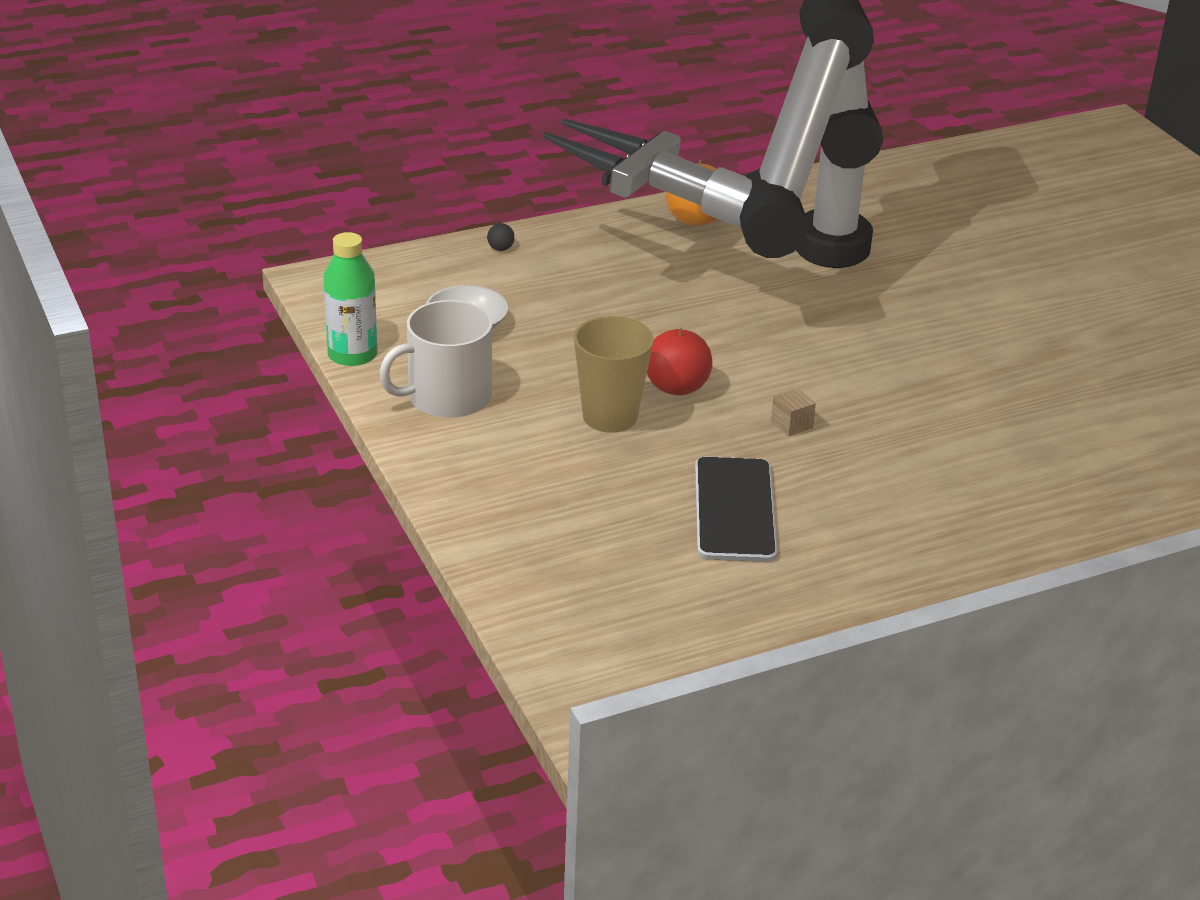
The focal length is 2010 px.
depth at the spot at pixel [851, 12]: 2.15 metres.
the ball at [500, 237] distance to camera: 2.32 metres.
depth separation the block at [793, 412] to the spot at pixel [260, 513]: 0.99 metres.
depth to the spot at pixel [732, 506]: 1.95 metres.
